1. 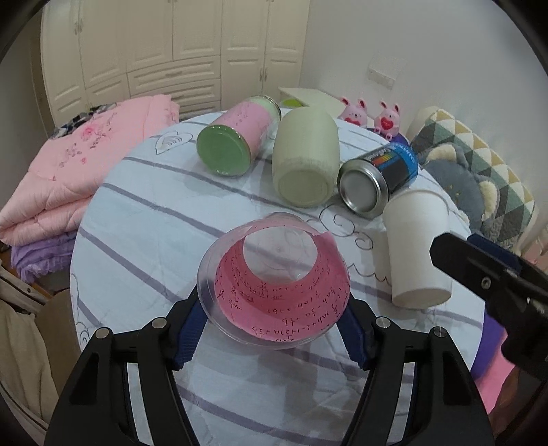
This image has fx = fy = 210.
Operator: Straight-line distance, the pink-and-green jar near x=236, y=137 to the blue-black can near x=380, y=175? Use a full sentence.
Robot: The blue-black can near x=380, y=175 lies at a distance from the pink-and-green jar near x=236, y=137 of about 5.6 inches.
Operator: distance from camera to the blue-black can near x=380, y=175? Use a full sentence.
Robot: The blue-black can near x=380, y=175 appears at a camera distance of 6.8 inches.
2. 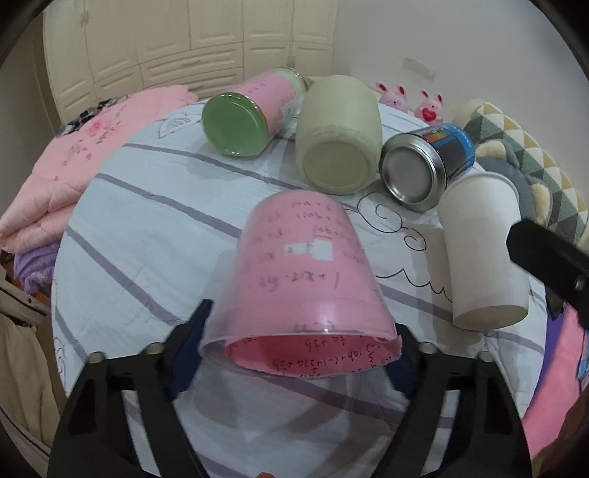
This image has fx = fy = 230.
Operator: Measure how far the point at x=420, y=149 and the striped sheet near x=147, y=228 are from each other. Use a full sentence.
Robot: The point at x=420, y=149 and the striped sheet near x=147, y=228 are 8.0 inches apart.
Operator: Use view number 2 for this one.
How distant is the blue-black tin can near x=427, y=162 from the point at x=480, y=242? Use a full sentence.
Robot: Between the point at x=480, y=242 and the blue-black tin can near x=427, y=162, the distance is 2.7 inches.
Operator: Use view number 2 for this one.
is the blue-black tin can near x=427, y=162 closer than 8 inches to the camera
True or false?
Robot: True
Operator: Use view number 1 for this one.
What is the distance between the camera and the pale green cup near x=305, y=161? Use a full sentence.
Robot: From where the picture was taken, the pale green cup near x=305, y=161 is about 6.9 inches away.
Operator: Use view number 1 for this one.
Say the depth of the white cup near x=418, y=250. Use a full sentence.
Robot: Measured from the camera, the white cup near x=418, y=250 is 5.0 inches away.
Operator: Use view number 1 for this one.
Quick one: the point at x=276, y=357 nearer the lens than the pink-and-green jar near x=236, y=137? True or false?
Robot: True
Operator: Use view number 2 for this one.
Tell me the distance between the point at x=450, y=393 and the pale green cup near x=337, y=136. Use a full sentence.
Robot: As the crow flies, the point at x=450, y=393 to the pale green cup near x=337, y=136 is 6.9 inches.
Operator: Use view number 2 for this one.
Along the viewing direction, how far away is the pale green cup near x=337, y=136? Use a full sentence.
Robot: The pale green cup near x=337, y=136 sits 5.3 inches from the camera.
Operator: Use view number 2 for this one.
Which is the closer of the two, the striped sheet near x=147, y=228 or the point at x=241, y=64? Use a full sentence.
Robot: Weighing the striped sheet near x=147, y=228 against the point at x=241, y=64 for camera distance, the nearer is the striped sheet near x=147, y=228.
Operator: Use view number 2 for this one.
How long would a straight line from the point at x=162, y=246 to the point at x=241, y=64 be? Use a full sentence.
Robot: Taking depth into account, the point at x=162, y=246 and the point at x=241, y=64 are 72.6 inches apart.
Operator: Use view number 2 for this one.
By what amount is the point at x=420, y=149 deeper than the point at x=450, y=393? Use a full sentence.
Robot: The additional distance from the camera to the point at x=420, y=149, beyond the point at x=450, y=393, is 1.9 inches.
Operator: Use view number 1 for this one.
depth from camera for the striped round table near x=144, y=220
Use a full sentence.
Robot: The range from the camera to the striped round table near x=144, y=220 is 7.2 inches.
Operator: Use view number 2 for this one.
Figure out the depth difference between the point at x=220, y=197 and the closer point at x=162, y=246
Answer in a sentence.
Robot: The distance from the camera to the point at x=220, y=197 minus the distance to the point at x=162, y=246 comes out to 1.2 inches.
